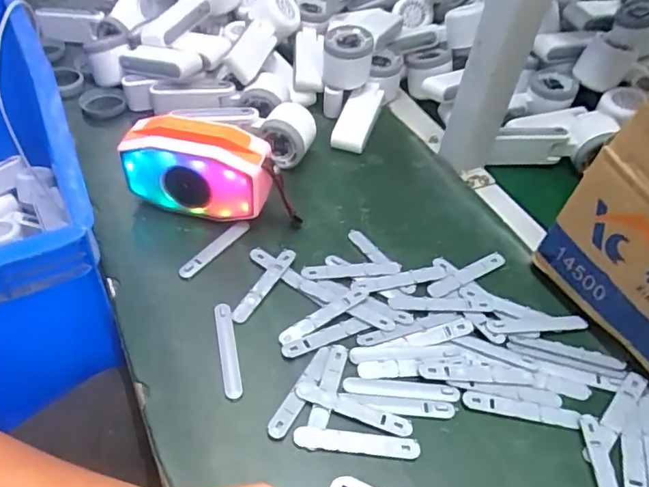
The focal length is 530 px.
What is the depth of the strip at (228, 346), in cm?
45.4
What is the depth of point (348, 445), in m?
0.409
